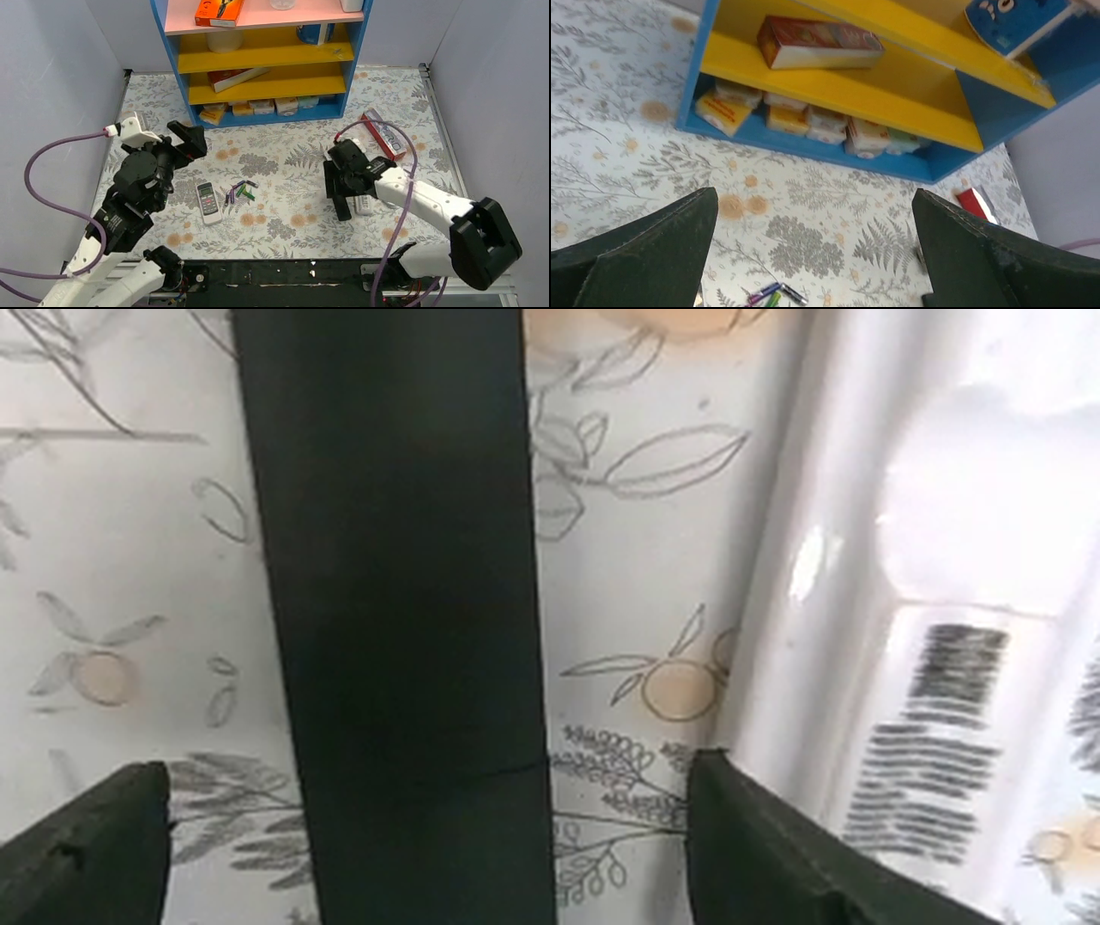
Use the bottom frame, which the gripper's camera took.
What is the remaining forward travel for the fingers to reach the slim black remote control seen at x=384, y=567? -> 3.8 centimeters
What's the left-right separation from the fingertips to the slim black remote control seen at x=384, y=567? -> left: 0.7 centimeters
